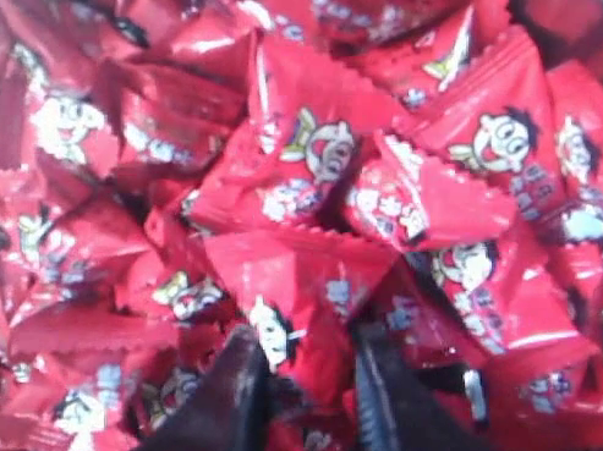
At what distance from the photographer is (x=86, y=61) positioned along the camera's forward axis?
0.379ft

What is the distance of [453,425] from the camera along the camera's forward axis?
8.1cm

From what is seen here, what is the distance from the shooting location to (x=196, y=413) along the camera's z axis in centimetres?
8.4

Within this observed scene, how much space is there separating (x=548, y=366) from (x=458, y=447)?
47 mm

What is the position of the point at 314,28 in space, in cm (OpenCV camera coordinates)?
(0.3, -3.7, 11.3)

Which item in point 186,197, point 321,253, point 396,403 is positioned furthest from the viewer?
point 186,197

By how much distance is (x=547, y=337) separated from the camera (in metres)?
0.11

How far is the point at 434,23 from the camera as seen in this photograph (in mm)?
114

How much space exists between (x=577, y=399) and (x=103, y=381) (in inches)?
3.68

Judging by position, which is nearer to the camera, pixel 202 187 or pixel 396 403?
pixel 396 403

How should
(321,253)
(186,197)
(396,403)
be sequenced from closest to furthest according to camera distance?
(396,403)
(321,253)
(186,197)

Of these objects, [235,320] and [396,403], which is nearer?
[396,403]

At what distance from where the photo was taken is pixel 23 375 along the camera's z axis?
0.500 feet

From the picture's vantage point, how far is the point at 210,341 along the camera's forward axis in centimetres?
13.0

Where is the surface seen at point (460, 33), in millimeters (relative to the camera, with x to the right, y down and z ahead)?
(30, -36, 111)

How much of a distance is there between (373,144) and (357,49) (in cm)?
2.0

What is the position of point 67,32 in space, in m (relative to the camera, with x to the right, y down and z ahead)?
(-0.044, -0.037, 0.115)

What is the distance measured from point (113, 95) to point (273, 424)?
7.1 centimetres

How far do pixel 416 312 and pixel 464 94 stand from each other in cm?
4.4

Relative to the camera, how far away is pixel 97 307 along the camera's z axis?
0.437 feet

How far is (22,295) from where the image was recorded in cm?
14.0

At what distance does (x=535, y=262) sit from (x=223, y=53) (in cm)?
7.3

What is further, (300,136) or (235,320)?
(235,320)
